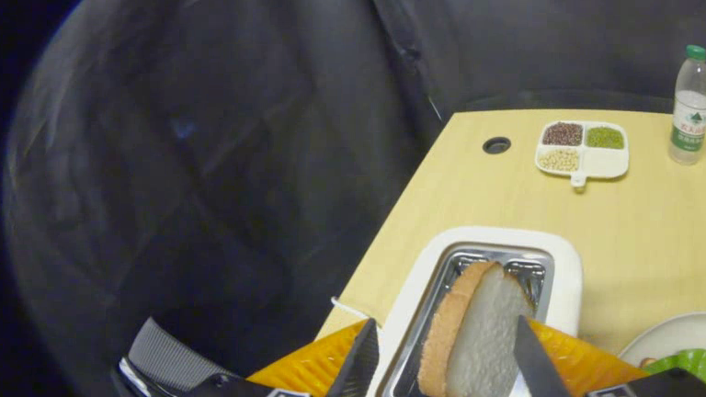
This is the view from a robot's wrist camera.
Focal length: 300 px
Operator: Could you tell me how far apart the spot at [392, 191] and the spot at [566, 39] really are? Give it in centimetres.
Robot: 66.7
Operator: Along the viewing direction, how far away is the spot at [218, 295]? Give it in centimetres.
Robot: 69.2
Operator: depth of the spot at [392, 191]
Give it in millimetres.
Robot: 868
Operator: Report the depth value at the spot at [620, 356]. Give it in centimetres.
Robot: 16.3
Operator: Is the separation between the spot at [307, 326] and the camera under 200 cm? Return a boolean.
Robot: true
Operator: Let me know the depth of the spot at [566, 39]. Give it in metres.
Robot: 0.472
